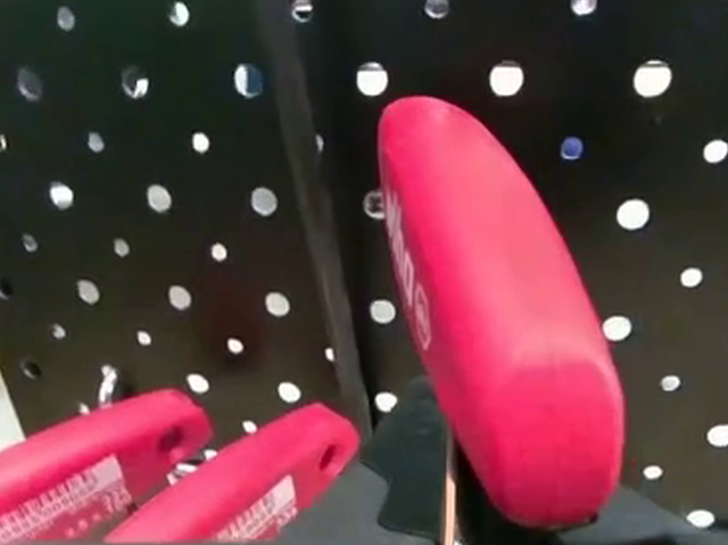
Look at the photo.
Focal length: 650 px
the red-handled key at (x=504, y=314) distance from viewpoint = 6.3 cm
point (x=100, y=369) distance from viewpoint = 17.5 cm
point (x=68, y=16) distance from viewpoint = 13.4 cm
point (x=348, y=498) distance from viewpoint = 6.4 cm
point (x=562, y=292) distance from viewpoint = 6.5 cm
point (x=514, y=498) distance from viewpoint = 6.3 cm
